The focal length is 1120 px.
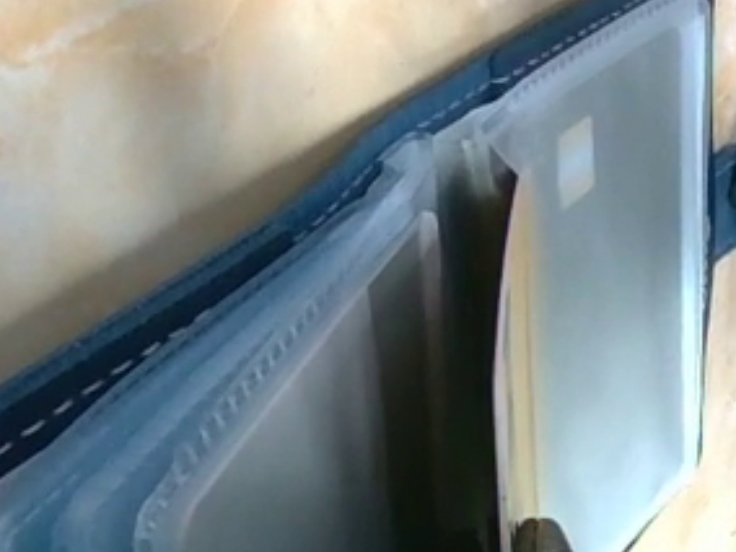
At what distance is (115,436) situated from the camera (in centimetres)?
9.9

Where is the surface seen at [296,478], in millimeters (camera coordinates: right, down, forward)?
(-7, 21, 116)

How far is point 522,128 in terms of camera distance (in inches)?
5.67

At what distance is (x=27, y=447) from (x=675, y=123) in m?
0.117

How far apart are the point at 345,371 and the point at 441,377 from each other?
22mm

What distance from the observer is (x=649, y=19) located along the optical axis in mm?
163

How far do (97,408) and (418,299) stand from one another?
4.4 centimetres

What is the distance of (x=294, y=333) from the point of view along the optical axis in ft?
0.374

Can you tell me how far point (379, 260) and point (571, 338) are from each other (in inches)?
1.96

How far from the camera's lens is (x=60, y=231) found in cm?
9.8

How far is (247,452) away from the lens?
0.356 feet

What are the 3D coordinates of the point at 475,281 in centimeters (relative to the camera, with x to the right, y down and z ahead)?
(1.4, 0.1, 14.3)

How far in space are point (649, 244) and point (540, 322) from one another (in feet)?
0.103

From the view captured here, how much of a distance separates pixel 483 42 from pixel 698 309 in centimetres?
8.0

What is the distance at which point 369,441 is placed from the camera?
0.127 meters

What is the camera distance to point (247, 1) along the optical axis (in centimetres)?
10.9

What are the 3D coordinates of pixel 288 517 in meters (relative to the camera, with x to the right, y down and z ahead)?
(-0.008, 0.025, 0.115)

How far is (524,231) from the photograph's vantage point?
0.148 metres
